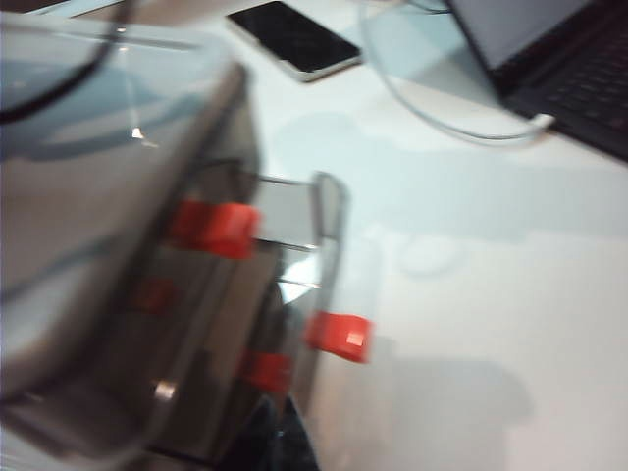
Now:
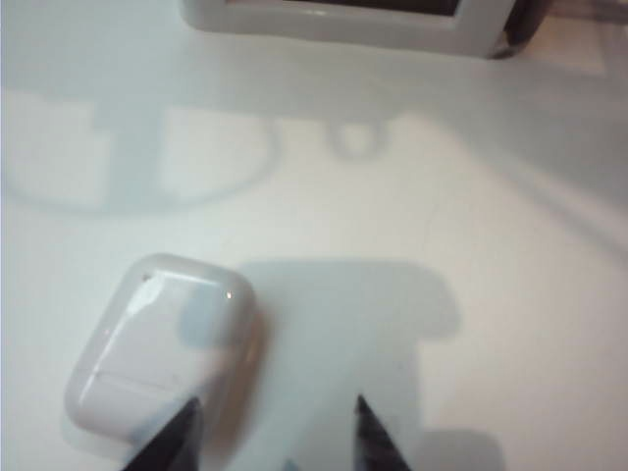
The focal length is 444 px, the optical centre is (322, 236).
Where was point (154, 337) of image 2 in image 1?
out of view
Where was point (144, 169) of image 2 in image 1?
out of view
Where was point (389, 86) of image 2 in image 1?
out of view
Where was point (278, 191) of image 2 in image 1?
out of view
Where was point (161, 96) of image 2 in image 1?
out of view
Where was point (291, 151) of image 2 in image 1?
out of view
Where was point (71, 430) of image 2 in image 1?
out of view
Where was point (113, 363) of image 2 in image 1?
out of view
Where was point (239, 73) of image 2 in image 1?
out of view
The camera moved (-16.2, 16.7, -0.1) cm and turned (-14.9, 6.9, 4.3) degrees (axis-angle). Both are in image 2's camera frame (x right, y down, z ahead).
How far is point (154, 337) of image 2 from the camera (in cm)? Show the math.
Match in image 1: out of view, so can't triangulate
Depth by eye ≈ 12.4 cm
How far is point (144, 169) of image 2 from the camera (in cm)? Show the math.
Match in image 1: out of view, so can't triangulate
Depth by eye ≈ 17.5 cm
